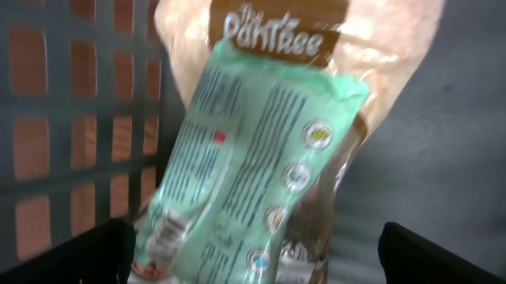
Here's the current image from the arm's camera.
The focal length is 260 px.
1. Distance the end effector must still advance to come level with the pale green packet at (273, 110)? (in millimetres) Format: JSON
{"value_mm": 37}
